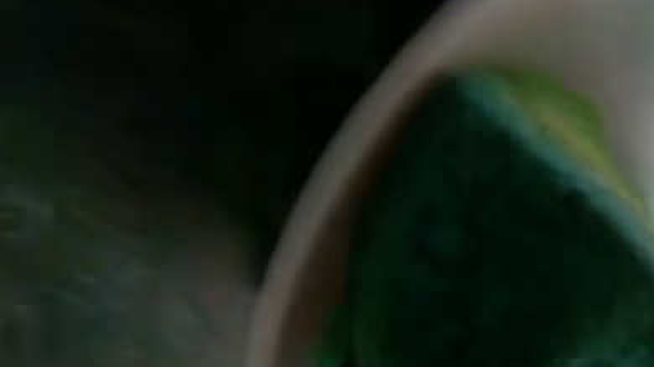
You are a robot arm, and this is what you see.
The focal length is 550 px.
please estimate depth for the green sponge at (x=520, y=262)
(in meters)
Around 0.07 m.
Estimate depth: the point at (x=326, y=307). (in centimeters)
That's 10 cm.
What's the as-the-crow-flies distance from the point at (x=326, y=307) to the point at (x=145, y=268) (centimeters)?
Roughly 3 cm.
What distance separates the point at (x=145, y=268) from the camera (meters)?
About 0.10 m.
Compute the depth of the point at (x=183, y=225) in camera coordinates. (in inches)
4 in from the camera.
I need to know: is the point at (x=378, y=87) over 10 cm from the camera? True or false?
False.
